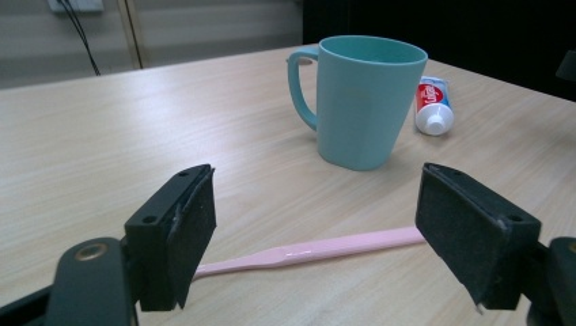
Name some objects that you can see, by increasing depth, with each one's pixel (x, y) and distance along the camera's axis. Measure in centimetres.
- pink toothbrush: [298, 253], 18.7 cm
- teal mug: [367, 86], 21.6 cm
- toothpaste tube: [434, 116], 31.0 cm

